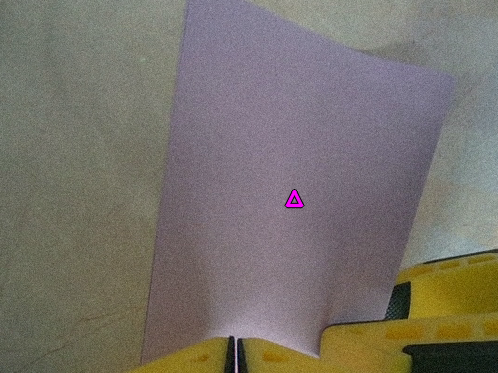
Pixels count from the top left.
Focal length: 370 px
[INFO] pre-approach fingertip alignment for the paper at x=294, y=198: right 0.6 inches, up 1.3 inches
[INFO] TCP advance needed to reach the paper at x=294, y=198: 1.0 inches
